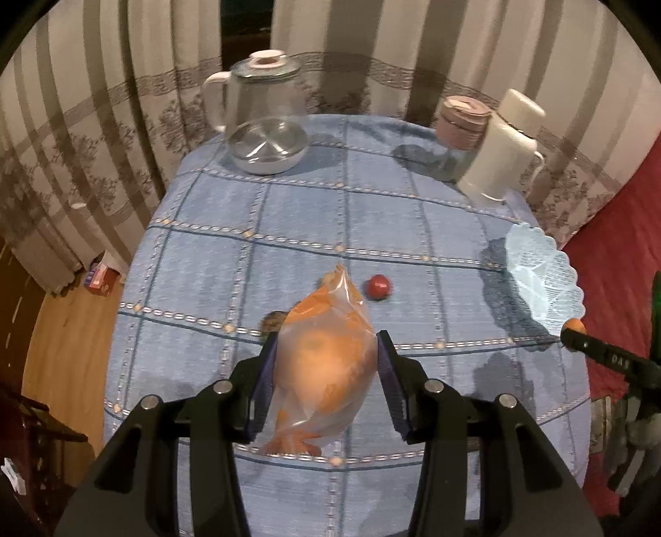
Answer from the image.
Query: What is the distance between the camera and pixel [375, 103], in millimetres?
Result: The camera is 463 millimetres from pixel [375, 103].
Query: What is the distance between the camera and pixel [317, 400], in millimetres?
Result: The camera is 92 millimetres from pixel [317, 400].
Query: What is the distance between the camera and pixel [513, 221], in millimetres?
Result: The camera is 439 millimetres from pixel [513, 221].
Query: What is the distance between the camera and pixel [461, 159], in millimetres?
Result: The camera is 441 millimetres from pixel [461, 159].
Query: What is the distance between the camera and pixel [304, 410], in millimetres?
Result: The camera is 91 millimetres from pixel [304, 410].
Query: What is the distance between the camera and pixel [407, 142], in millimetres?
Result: The camera is 502 millimetres from pixel [407, 142].
